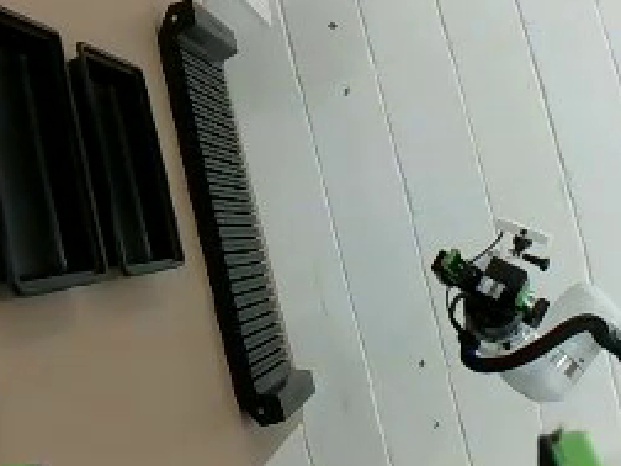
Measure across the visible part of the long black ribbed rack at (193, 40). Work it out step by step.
Physical span ~ 46.8 cm
Edge pixels: (185, 4), (281, 420)
Apparent span = sqrt((281 - 185)**2 + (420 - 4)**2) = 427 px
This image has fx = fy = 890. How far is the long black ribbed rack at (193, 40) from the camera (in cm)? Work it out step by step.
Distance from the camera = focal length * physical span / apparent span = 890 * 46.8 / 427 = 97.5 cm
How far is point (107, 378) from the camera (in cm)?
64.0
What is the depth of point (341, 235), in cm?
213.8
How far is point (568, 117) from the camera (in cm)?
204.8
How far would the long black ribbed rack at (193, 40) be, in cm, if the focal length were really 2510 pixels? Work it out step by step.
Distance from the camera = focal length * physical span / apparent span = 2510 * 46.8 / 427 = 275.1 cm
